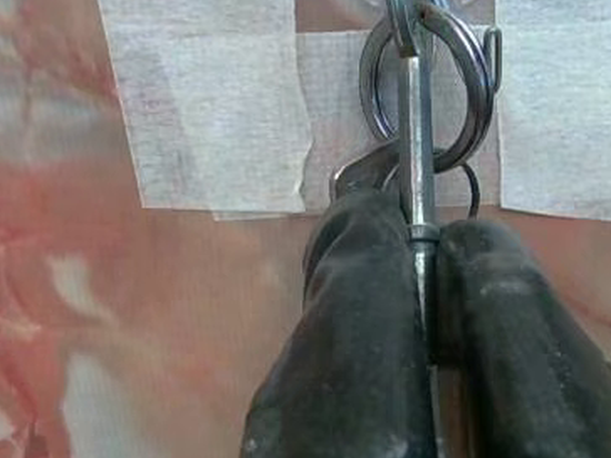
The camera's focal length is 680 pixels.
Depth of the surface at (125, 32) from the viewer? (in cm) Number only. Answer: 12.4
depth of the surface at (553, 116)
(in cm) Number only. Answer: 12.1
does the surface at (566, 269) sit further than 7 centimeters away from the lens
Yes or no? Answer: yes
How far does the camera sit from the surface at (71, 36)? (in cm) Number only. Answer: 12.5
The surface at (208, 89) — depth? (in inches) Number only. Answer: 4.9
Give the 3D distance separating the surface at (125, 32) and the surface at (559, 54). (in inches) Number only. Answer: 3.0
